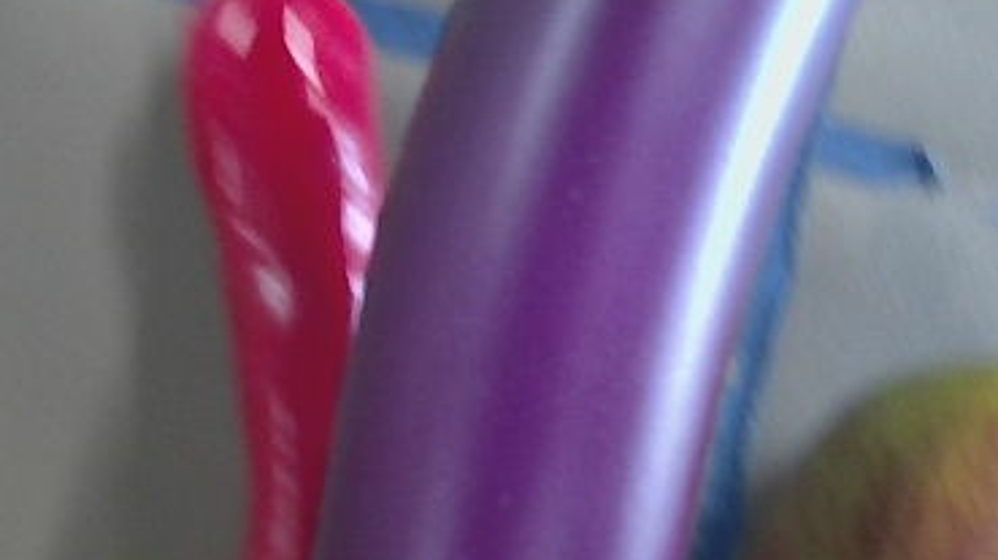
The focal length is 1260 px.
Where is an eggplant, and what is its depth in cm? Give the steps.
Position in the image: (628, 82)
Opposite edges: (362, 327), (710, 427)
Size in the image = sqrt((710 - 362)^2 + (427 - 327)^2) = 362 px
Physical size ≈ 3.3 cm
Depth = focal length * physical size / size in the image = 1260 * 3.3 / 362 = 11.5 cm
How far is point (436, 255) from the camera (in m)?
0.114
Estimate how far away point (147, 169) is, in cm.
22.6
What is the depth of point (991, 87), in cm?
23.8
